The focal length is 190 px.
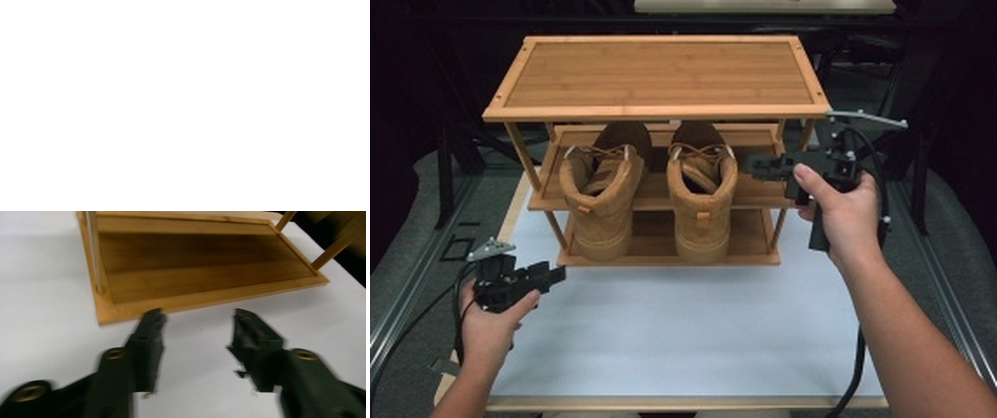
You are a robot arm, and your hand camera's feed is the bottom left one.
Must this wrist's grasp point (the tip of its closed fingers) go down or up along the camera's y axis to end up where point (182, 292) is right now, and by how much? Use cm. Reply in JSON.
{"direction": "up", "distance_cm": 3.9}

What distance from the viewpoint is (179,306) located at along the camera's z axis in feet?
0.82

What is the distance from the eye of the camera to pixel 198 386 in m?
0.21

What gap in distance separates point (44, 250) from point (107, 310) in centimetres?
13.4

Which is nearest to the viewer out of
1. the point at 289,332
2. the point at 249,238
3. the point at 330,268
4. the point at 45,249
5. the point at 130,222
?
the point at 45,249

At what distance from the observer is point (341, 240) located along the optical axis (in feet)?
1.17

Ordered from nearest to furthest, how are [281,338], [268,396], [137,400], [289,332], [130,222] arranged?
[281,338], [137,400], [268,396], [289,332], [130,222]

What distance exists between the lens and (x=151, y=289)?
0.838 feet

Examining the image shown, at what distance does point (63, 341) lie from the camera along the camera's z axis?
0.19 metres

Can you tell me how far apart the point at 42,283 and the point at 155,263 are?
5.87 inches

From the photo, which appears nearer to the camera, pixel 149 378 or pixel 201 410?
pixel 149 378

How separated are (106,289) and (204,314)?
0.13 meters

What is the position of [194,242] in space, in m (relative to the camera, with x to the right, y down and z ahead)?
(0.020, -0.135, 0.350)

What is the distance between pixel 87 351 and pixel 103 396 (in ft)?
0.54

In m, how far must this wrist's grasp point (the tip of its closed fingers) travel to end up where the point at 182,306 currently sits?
0.14

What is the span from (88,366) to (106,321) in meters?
0.05

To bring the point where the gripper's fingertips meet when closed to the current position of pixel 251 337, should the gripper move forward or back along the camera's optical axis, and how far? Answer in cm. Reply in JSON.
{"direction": "back", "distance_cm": 2.8}

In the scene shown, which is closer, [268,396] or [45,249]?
[268,396]

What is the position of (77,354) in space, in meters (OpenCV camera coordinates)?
(-0.108, 0.041, 0.191)

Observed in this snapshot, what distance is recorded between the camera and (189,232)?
0.37 meters

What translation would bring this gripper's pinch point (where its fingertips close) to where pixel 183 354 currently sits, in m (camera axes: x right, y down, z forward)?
(-0.009, 0.040, 0.111)

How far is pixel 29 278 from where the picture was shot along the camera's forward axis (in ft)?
0.73

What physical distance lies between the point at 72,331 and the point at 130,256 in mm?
139

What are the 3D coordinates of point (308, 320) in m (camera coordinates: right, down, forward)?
(0.219, 0.011, 0.325)

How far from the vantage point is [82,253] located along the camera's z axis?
0.27 m

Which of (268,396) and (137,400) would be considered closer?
(137,400)

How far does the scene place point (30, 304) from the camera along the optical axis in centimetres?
20.5
